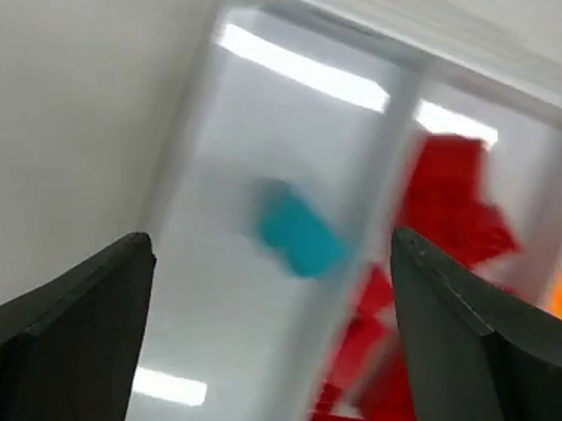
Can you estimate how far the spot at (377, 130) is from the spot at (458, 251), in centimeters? Looks like 6 cm.
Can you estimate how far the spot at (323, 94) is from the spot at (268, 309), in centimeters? Looks like 10 cm.
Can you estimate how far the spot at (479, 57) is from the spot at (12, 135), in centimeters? Looks like 20 cm.
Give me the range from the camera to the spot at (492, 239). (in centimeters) That's 24 cm.
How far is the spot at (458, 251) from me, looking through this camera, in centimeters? The camera is 24 cm from the spot at (458, 251).
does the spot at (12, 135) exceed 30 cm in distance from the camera No
